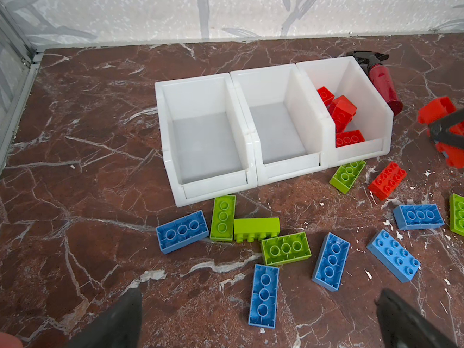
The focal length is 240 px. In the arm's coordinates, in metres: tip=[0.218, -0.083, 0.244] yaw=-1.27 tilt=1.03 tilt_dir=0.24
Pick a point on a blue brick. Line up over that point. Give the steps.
Blue brick: at (327, 275)
Going straight down, the gripper lands at: (238, 321)
Offset right in the picture ~ 0.119 m
Offset up in the picture ~ 0.050 m
Picture right, in the arm's axes = (cos(yaw), sin(yaw)) = (cos(-1.27), sin(-1.27)) = (0.296, -0.955)
Picture up, in the arm's axes = (-sin(yaw), cos(yaw)) = (0.955, 0.296)
Move = offset right * picture right + offset up * picture up = 0.119 * (0.296, -0.955) + 0.050 * (0.955, 0.296) = (0.083, -0.099) m
Target = tip + move = (0.218, -0.083) + (0.083, -0.099) = (0.301, -0.182) m
Length of the move = sqrt(0.083**2 + (-0.099)**2) = 0.129 m
Lined up before moving (within 0.02 m)? 0.129 >= 0.02, so no
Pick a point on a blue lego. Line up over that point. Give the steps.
Blue lego: at (184, 231)
Going straight down, the gripper lands at: (238, 321)
Offset right in the picture ~ -0.080 m
Offset up in the picture ~ 0.102 m
Picture right, in the arm's axes = (cos(yaw), sin(yaw)) = (cos(-1.27), sin(-1.27)) = (0.296, -0.955)
Picture up, in the arm's axes = (-sin(yaw), cos(yaw)) = (0.955, 0.296)
Move = offset right * picture right + offset up * picture up = -0.080 * (0.296, -0.955) + 0.102 * (0.955, 0.296) = (0.074, 0.107) m
Target = tip + move = (0.218, -0.083) + (0.074, 0.107) = (0.292, 0.024) m
Length of the move = sqrt(0.074**2 + 0.107**2) = 0.130 m
Lined up before moving (within 0.02 m)? 0.130 >= 0.02, so no
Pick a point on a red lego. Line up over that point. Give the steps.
Red lego: at (393, 174)
Going straight down, the gripper lands at: (238, 321)
Offset right in the picture ~ 0.256 m
Offset up in the picture ~ 0.201 m
Picture right, in the arm's axes = (cos(yaw), sin(yaw)) = (cos(-1.27), sin(-1.27)) = (0.296, -0.955)
Picture up, in the arm's axes = (-sin(yaw), cos(yaw)) = (0.955, 0.296)
Move = offset right * picture right + offset up * picture up = 0.256 * (0.296, -0.955) + 0.201 * (0.955, 0.296) = (0.268, -0.185) m
Target = tip + move = (0.218, -0.083) + (0.268, -0.185) = (0.486, -0.268) m
Length of the move = sqrt(0.268**2 + (-0.185)**2) = 0.326 m
Lined up before moving (within 0.02 m)? 0.326 >= 0.02, so no
